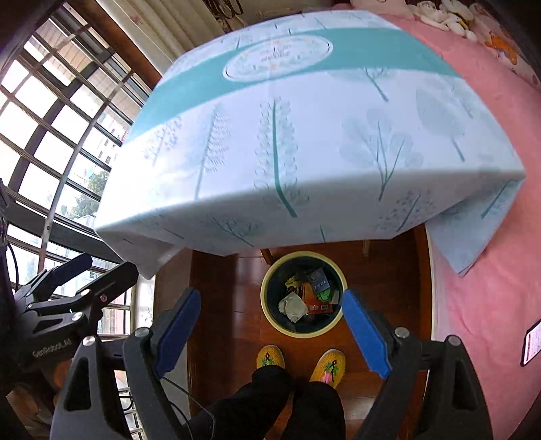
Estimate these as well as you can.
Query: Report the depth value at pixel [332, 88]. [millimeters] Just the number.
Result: 194
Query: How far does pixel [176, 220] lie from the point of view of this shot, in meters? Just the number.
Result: 0.229
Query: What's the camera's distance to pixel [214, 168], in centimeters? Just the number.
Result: 20.5
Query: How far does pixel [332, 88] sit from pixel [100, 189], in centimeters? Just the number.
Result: 74.3
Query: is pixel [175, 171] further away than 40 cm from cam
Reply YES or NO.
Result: NO
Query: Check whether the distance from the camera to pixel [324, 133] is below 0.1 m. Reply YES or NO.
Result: NO
